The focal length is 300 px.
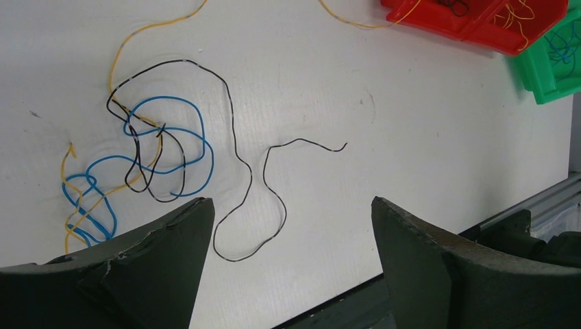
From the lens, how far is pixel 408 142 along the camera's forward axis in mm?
392

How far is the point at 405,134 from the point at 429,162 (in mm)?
64

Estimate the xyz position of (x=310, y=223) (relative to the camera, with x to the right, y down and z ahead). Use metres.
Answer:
(0.023, 0.063, 0.345)

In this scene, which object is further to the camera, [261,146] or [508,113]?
[508,113]

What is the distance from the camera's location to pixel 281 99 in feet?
1.01

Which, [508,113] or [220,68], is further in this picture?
[508,113]

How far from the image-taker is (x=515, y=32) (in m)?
0.39

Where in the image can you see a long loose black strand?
(275, 194)

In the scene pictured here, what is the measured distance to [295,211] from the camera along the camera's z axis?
334mm

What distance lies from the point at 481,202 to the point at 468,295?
50.4cm

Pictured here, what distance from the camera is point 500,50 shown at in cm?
39.9

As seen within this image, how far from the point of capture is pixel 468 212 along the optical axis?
473mm

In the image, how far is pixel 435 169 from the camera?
422 millimetres

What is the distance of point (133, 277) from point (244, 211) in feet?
0.76

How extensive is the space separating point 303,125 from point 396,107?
5.35 inches

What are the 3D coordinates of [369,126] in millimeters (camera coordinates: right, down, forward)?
(97, -52, 360)

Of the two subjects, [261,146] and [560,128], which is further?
[560,128]

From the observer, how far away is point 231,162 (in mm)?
294
